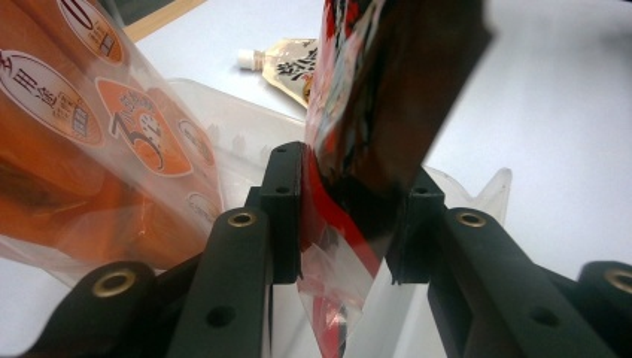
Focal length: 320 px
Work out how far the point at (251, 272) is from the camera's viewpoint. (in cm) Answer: 6.1 centimetres.
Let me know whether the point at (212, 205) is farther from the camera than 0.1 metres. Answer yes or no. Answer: Yes.
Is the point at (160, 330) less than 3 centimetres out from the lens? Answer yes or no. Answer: No.
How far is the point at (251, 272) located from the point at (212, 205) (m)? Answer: 0.121 metres.
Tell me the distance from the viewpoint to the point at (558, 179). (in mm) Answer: 250 millimetres.
